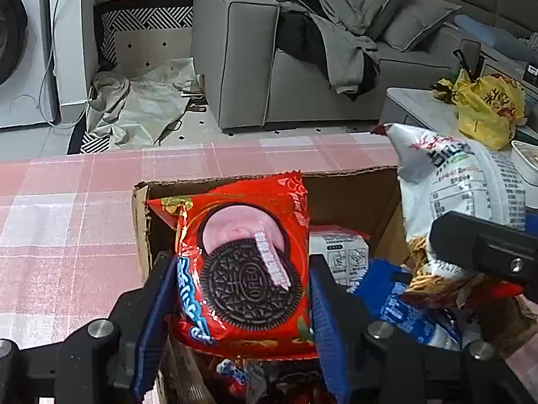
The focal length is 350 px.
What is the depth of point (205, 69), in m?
1.947
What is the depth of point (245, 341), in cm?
9.9
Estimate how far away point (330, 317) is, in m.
0.085
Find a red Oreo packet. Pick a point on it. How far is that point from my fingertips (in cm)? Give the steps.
Where the fingertips would meet: pixel (240, 263), depth ~ 13.1 cm
Red Oreo packet: pixel (251, 264), depth ~ 11.1 cm
Forward = object depth - fingertip depth = 11.1 - 13.1 = -2.0 cm
Right of the fingertips ~ 0.3 cm
Down from the fingertips ~ -0.5 cm
Straight-line distance = sqrt(forward**2 + right**2 + down**2) = sqrt((-2.0)**2 + 0.3**2 + (-0.5)**2) = 2.1 cm
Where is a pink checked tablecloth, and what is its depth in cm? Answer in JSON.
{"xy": [24, 225], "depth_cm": 36.7}
